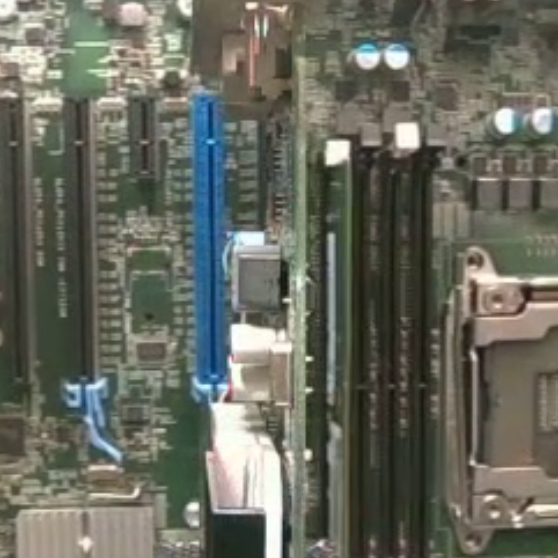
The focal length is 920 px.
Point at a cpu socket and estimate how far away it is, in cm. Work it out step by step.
Pixel: (556, 394)
Edges: (553, 277), (556, 527)
Apparent size = √((556 - 553)² + (527 - 277)²) = 250 px
Actual size ≈ 8.4 cm
Distance = focal length × actual size / apparent size = 920 × 8.4 / 250 = 30.9 cm
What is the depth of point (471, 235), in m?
0.30
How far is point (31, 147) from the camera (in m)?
0.29
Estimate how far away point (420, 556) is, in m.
0.30
